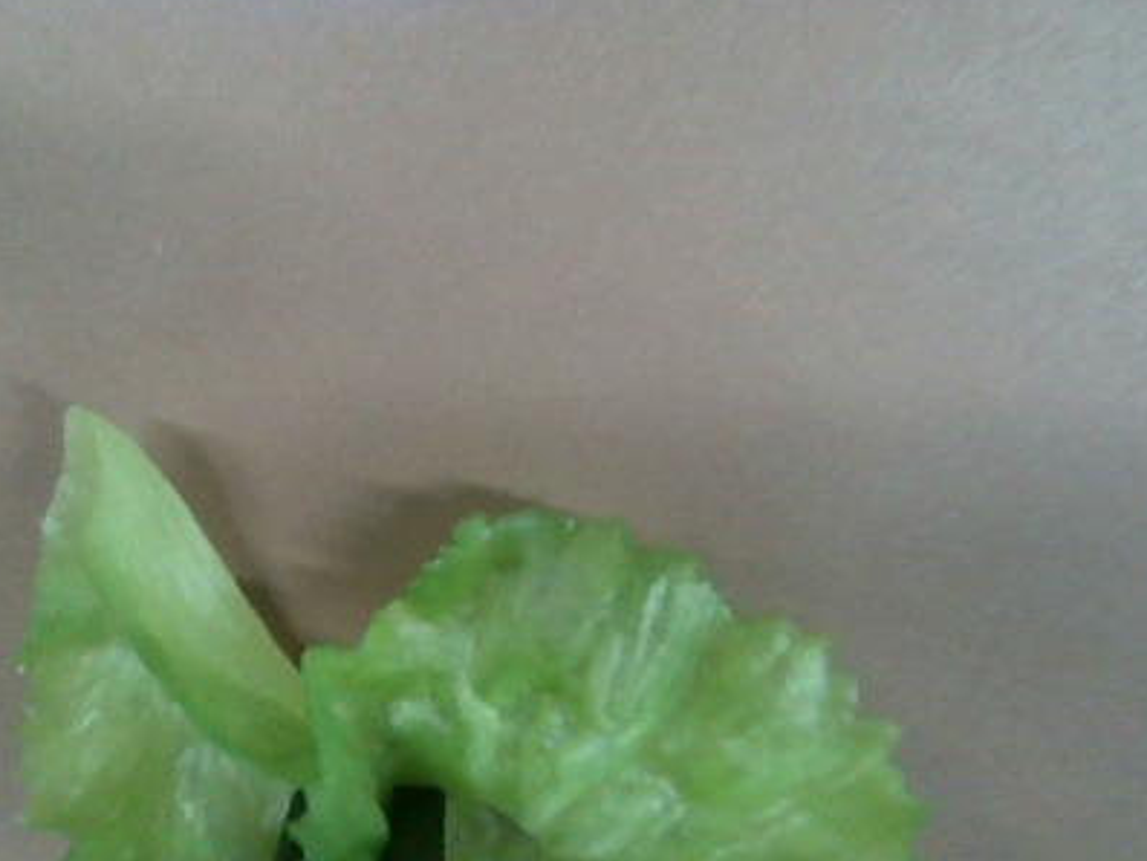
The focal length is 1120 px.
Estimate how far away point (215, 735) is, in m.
0.151
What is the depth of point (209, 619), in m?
0.156
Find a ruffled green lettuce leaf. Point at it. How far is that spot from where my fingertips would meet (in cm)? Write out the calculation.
Where the fingertips would meet: at (372, 859), depth ~ 16.4 cm
Ruffled green lettuce leaf: at (613, 723), depth ~ 15.1 cm
Forward = object depth - fingertip depth = 15.1 - 16.4 = -1.3 cm
Right of the fingertips ~ 3.3 cm
Down from the fingertips ~ -2.3 cm
Total distance = sqrt(forward**2 + right**2 + down**2) = sqrt((-1.3)**2 + 3.3**2 + (-2.3)**2) = 4.2 cm
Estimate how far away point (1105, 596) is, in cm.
15.8
